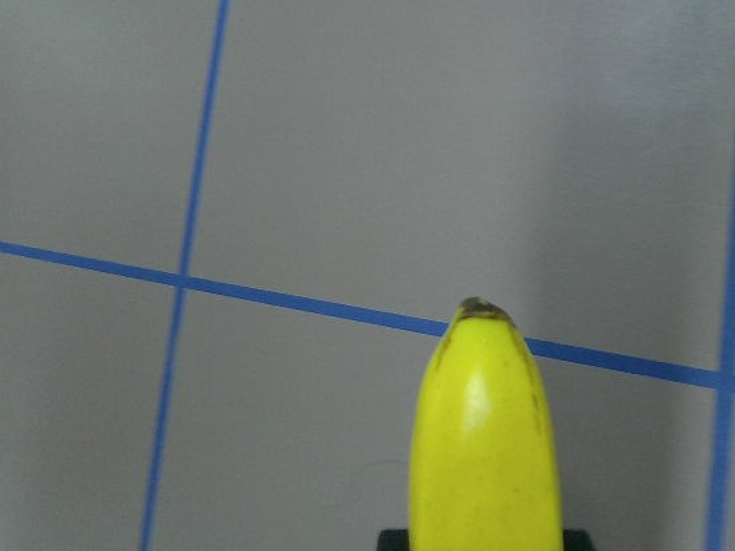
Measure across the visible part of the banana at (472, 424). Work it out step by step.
True size ≈ 3.3 cm
Opposite edges: (415, 424), (550, 424)
Apparent size = 550 - 415 = 135 px
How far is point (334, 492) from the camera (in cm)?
43.6
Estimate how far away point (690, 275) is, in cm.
36.6
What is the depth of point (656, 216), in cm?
37.7
